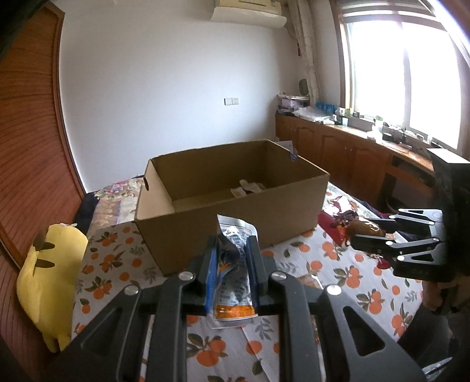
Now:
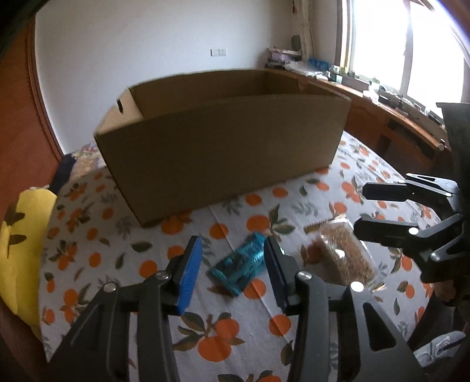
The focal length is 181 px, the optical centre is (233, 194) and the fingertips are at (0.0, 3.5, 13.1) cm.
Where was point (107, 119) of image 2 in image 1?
[140, 201]
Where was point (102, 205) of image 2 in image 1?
[132, 255]
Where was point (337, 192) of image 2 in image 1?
[316, 252]
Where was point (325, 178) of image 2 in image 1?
[308, 240]
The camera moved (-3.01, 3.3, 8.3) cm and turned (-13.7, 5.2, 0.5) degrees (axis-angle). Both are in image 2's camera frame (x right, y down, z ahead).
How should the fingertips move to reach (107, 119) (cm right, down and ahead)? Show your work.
Same point in image 1: (140, 201)
Lens distortion: too large to triangulate
Depth ≈ 13.4 cm
Right of the camera ≈ -12.4 cm
Down from the camera ≈ -7.5 cm
Offset = (right, down, depth) − fingertips = (-12.4, -7.5, 13.4) − (0.0, 3.5, 13.1) = (-12.4, -11.0, 0.3) cm
Would closing now pinch that exact spot? no
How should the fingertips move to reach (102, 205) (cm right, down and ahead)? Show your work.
Same point in image 1: (132, 255)
Lens distortion: too large to triangulate
Depth ≈ 21.5 cm
Right of the camera ≈ -19.4 cm
Down from the camera ≈ 1.6 cm
Offset = (right, down, depth) − fingertips = (-19.4, 1.6, 21.5) − (0.0, 3.5, 13.1) = (-19.4, -1.9, 8.4) cm
Would closing now pinch that exact spot? no
